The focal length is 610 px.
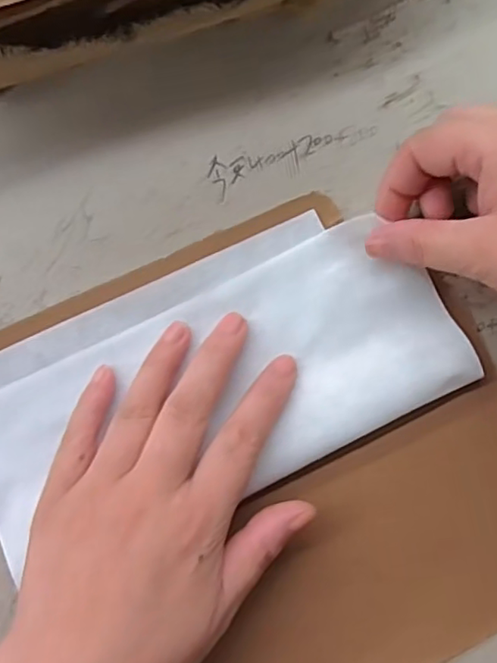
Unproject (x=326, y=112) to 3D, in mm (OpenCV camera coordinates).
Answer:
(38, -105, 297)

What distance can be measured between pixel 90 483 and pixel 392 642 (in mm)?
155

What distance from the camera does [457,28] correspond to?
29.9 centimetres

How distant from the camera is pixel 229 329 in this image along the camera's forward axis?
0.901 ft

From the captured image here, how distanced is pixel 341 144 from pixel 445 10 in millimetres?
82

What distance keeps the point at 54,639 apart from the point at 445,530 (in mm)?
174

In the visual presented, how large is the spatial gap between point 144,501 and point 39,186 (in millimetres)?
157

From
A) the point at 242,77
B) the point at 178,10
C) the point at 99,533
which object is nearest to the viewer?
the point at 99,533

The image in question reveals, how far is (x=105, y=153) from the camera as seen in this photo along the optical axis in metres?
0.290

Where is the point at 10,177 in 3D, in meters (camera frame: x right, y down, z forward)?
(-0.114, -0.074, 0.292)

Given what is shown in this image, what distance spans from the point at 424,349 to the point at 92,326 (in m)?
0.155

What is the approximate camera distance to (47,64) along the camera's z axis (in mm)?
265

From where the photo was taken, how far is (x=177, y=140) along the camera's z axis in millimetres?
292

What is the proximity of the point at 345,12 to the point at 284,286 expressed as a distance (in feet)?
0.446

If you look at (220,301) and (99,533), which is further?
(220,301)

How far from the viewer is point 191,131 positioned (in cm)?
29.2

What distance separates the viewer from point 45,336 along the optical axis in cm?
28.8

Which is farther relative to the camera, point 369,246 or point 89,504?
point 369,246

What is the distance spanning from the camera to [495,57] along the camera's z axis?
297 mm

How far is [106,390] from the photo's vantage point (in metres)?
0.273

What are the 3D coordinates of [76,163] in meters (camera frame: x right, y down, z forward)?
(-0.082, -0.080, 0.290)

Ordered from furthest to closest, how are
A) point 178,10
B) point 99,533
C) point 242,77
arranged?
1. point 242,77
2. point 178,10
3. point 99,533
